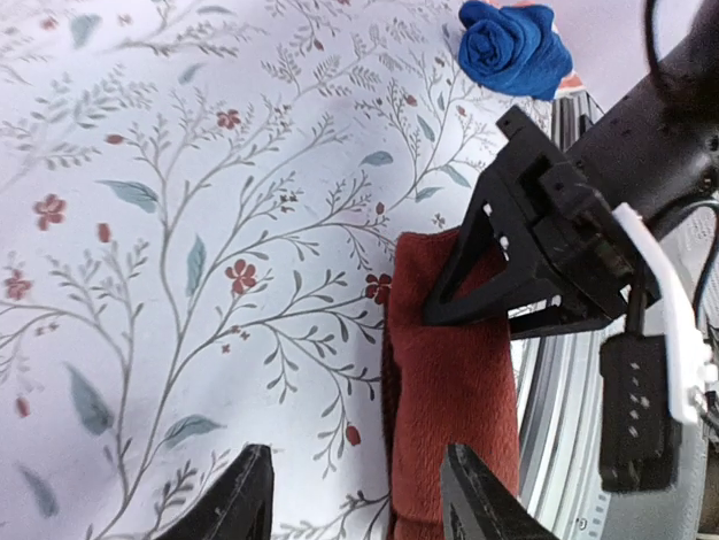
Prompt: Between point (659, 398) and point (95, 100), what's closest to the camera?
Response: point (659, 398)

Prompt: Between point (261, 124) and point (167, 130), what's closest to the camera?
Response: point (167, 130)

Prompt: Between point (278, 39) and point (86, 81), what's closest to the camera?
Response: point (86, 81)

